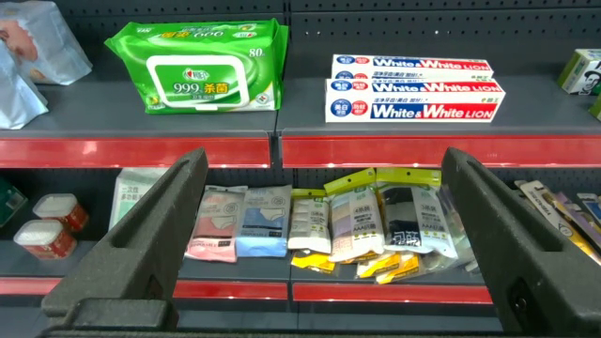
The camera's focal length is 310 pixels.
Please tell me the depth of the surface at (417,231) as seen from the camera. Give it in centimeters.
64.7 cm.
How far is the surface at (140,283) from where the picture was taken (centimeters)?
7.6 cm.
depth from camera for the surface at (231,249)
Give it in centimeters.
71.1 cm.
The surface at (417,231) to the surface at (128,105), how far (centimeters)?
57.7 cm.
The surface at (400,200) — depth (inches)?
28.4 in.
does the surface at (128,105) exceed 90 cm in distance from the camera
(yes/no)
No.
